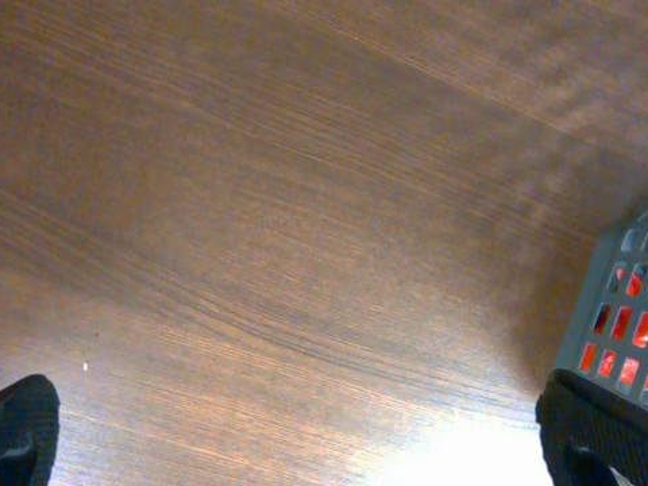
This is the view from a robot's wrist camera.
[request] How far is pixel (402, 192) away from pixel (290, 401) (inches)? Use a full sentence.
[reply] Going straight from pixel (402, 192) to pixel (290, 401) covers 8.1 inches.
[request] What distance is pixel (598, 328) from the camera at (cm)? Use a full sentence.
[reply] Measured from the camera, pixel (598, 328) is 37.9 centimetres away.
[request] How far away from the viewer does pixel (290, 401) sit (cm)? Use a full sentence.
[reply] Along the camera's viewing axis, pixel (290, 401) is 37.9 centimetres out.
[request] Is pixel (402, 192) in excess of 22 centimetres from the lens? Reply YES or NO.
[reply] YES.
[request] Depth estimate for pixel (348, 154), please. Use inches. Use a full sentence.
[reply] Relative to the camera, pixel (348, 154) sits at a depth of 14.8 inches.
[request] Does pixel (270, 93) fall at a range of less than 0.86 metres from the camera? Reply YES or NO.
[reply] YES.
